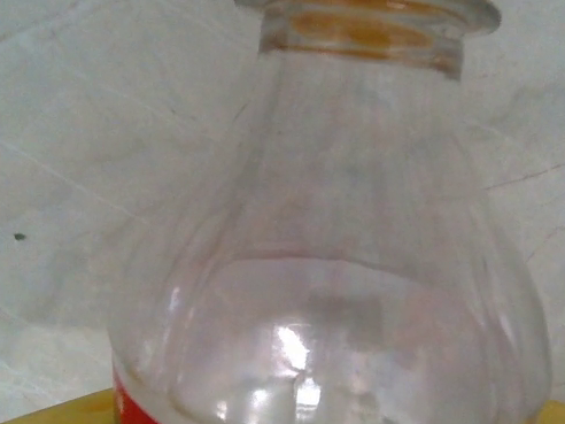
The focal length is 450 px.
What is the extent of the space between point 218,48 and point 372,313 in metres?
0.06

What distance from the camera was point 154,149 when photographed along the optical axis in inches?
3.93

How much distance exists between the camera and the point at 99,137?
0.327ft

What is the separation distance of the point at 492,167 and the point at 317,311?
0.06 metres

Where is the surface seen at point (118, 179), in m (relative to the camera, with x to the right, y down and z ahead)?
(-0.036, -0.007, 0.102)

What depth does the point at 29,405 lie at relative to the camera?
0.12m

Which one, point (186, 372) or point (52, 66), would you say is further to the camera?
point (52, 66)

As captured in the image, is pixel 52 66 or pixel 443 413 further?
pixel 52 66

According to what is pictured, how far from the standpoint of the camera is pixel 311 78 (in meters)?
0.10

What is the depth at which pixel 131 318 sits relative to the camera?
10.7cm

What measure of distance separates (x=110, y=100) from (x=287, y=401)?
0.241 feet

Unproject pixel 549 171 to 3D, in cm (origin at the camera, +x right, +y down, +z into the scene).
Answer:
(5.9, -0.9, 9.8)

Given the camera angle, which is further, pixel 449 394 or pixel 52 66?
pixel 52 66

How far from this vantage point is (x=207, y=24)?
0.308 feet

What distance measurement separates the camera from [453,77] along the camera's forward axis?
9.4 centimetres

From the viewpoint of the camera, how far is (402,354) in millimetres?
60

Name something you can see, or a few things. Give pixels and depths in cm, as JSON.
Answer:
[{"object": "red-label bottle", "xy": [327, 338], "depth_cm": 6.1}]

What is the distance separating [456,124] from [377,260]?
1.33 inches
